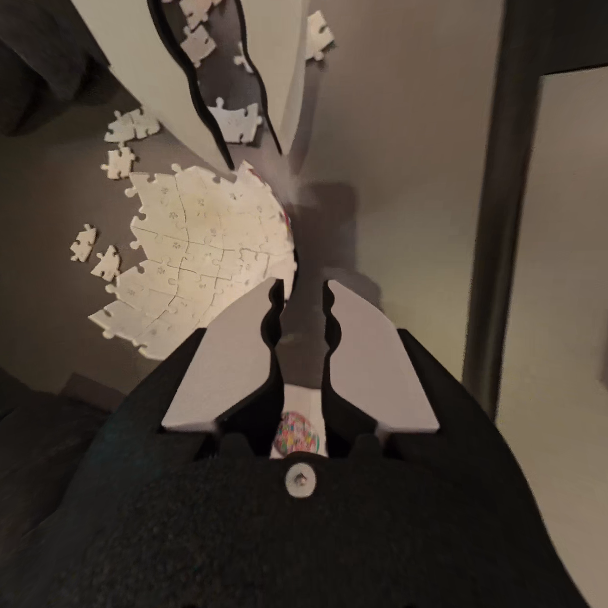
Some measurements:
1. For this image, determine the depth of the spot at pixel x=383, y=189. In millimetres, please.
The camera is 186 millimetres from the spot at pixel x=383, y=189.
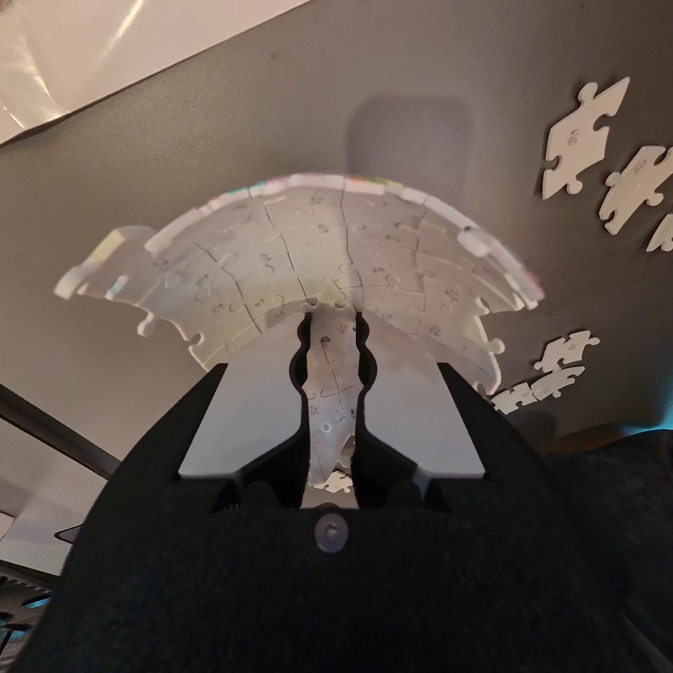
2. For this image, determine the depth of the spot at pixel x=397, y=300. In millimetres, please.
The camera is 125 millimetres from the spot at pixel x=397, y=300.
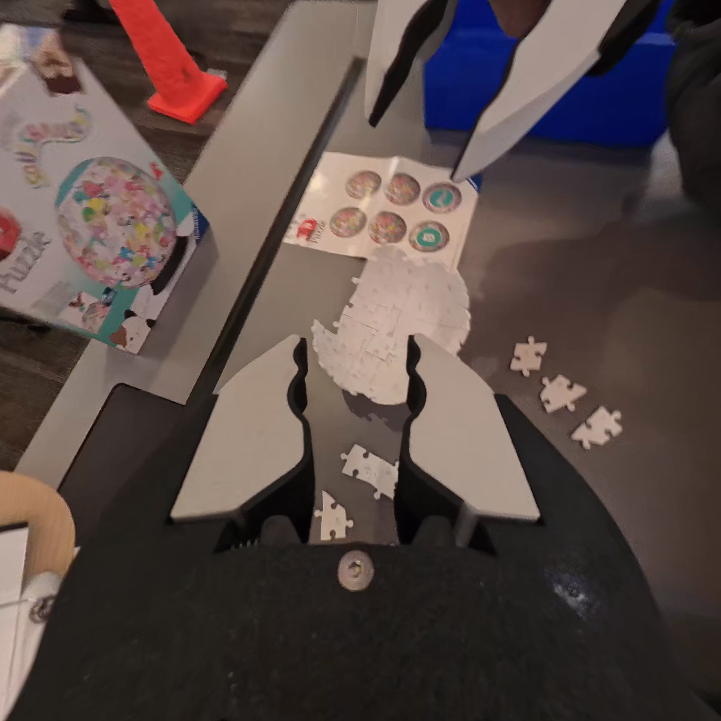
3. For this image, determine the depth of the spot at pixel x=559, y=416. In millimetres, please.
The camera is 276 millimetres from the spot at pixel x=559, y=416.
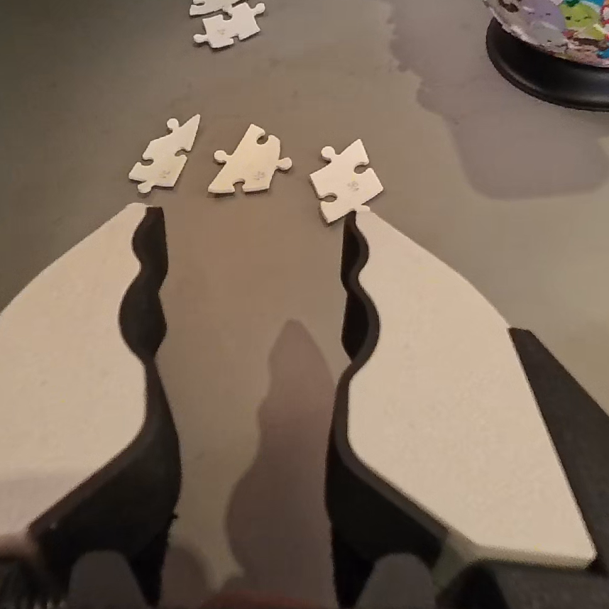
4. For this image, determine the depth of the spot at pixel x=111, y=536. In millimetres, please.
The camera is 69 millimetres from the spot at pixel x=111, y=536.
